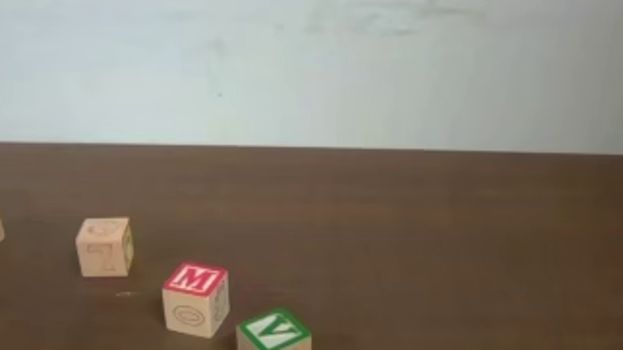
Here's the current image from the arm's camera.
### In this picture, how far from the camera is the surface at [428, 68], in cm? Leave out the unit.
59.7

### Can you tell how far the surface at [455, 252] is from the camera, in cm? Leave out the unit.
46.1

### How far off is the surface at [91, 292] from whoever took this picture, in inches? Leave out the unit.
16.0

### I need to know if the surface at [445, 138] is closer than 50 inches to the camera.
Yes

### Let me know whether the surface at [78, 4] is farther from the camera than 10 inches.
Yes

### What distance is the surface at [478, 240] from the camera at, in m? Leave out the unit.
0.476

